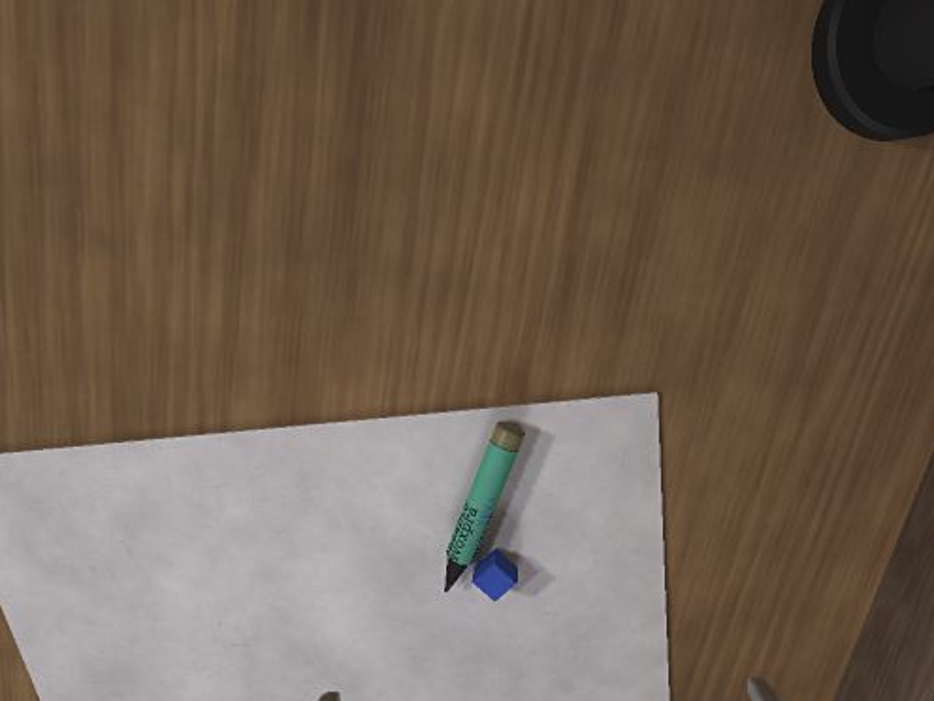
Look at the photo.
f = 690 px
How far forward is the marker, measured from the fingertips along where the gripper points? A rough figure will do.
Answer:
0.24 m ahead.
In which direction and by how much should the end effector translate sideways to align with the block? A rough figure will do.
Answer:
Looks like 0.03 m left.
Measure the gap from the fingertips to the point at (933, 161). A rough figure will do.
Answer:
0.36 m, roughly.
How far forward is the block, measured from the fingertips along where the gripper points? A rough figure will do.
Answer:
0.24 m from the fingertips.
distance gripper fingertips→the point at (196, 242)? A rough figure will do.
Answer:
About 0.33 m from the point at (196, 242).
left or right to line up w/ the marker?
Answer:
The answer is left.
